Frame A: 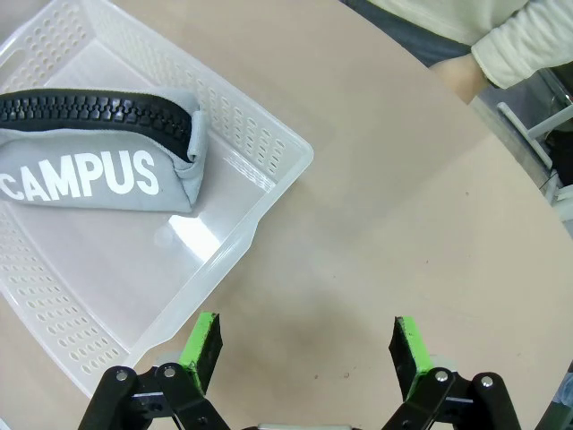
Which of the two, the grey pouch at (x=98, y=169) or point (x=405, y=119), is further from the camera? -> point (x=405, y=119)
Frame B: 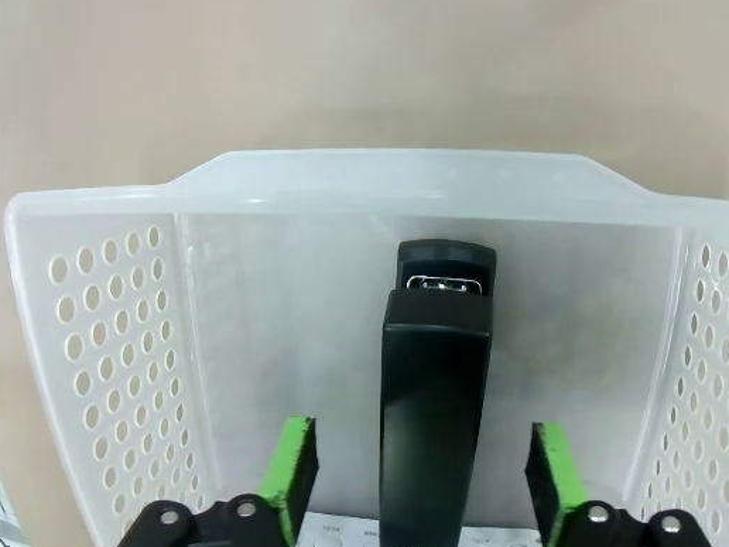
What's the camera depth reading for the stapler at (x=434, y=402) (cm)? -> 14 centimetres
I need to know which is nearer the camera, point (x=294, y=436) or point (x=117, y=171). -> point (x=294, y=436)
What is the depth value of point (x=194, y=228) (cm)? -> 19 centimetres
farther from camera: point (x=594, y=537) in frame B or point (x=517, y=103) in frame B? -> point (x=517, y=103) in frame B
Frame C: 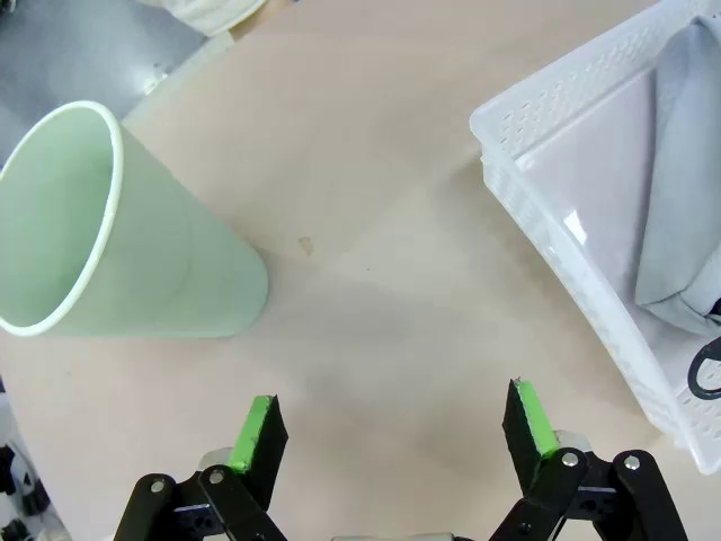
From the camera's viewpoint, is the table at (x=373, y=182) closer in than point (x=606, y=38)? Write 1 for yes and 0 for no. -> 0
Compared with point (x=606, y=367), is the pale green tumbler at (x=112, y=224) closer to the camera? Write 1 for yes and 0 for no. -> 1
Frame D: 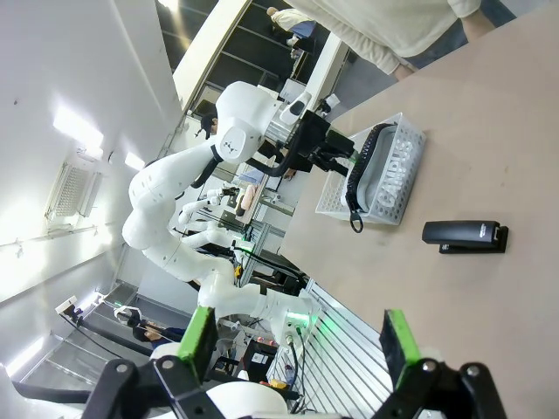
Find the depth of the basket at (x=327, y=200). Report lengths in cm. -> 81 centimetres
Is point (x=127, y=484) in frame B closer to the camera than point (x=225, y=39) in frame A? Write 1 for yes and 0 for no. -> 1
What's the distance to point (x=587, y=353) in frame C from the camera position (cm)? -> 22 centimetres
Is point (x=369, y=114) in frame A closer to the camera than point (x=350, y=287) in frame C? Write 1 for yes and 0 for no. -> 0
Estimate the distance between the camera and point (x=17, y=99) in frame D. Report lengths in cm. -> 138 centimetres
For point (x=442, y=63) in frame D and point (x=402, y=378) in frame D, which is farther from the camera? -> point (x=442, y=63) in frame D
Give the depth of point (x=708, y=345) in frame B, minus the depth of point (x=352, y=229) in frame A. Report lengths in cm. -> -13 centimetres
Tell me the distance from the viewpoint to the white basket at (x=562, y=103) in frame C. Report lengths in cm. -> 20 centimetres
